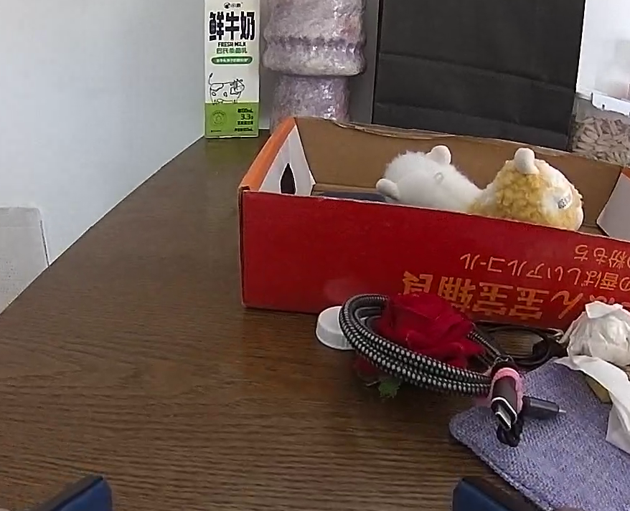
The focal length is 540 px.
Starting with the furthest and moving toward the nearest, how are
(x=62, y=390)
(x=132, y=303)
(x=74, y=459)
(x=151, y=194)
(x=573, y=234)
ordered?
(x=151, y=194) > (x=132, y=303) > (x=573, y=234) > (x=62, y=390) > (x=74, y=459)

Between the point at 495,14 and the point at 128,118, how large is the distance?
22.56 inches

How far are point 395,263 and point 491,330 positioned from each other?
74 mm

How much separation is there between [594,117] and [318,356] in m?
0.572

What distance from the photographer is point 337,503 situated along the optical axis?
0.188 meters

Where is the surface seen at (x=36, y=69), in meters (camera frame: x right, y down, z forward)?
(-0.463, -0.338, 0.793)

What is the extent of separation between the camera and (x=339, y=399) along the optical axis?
0.797ft

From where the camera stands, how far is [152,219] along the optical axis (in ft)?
1.440

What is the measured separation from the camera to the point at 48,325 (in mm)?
287

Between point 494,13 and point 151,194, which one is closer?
point 151,194

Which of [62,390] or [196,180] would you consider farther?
[196,180]

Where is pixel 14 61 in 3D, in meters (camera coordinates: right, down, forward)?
(-0.507, -0.362, 0.787)

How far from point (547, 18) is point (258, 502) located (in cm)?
64.8

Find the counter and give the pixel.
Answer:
(159,386)

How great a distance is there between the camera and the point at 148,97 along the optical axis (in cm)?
80.4

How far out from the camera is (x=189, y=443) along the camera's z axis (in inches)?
8.30

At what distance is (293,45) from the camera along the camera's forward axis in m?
0.639

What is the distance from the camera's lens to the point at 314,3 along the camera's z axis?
2.001 feet
